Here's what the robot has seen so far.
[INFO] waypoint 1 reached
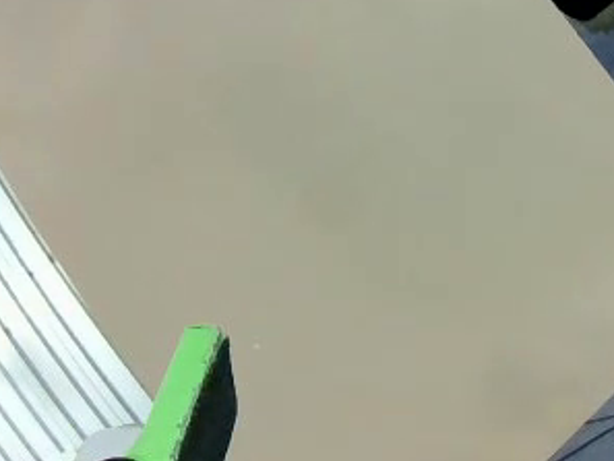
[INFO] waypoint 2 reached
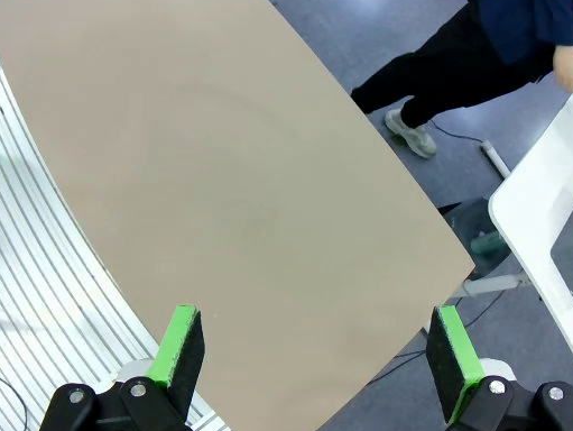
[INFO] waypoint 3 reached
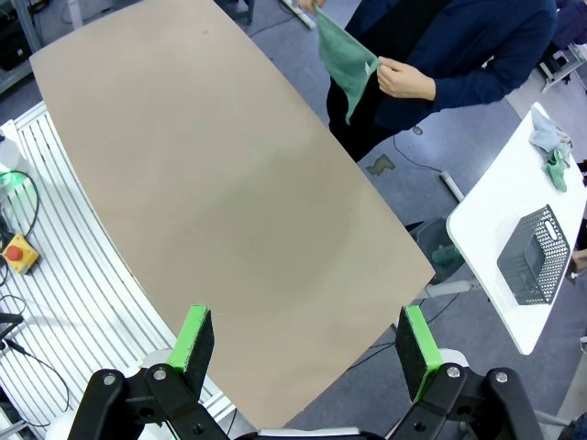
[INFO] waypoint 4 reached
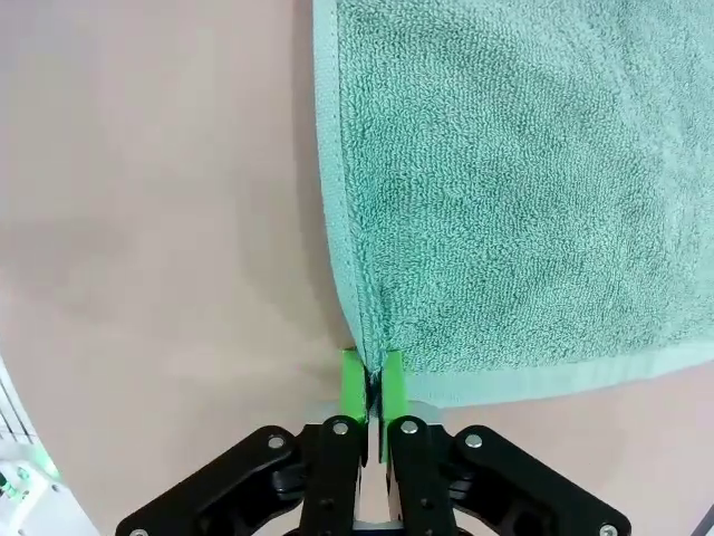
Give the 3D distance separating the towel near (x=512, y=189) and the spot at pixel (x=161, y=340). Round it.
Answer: about 6 inches
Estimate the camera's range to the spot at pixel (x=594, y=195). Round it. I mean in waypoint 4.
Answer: about 5 inches
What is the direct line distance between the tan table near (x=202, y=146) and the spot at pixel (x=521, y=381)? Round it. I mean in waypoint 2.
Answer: about 80 inches
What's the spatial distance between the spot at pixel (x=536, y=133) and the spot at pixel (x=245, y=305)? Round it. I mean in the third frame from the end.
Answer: about 96 inches
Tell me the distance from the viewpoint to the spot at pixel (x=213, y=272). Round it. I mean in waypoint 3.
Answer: about 27 inches
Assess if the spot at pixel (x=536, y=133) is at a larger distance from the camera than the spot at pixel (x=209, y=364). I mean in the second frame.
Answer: yes
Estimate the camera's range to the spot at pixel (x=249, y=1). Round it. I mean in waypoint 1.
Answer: about 29 inches
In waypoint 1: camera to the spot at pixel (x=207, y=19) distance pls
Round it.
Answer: about 29 inches
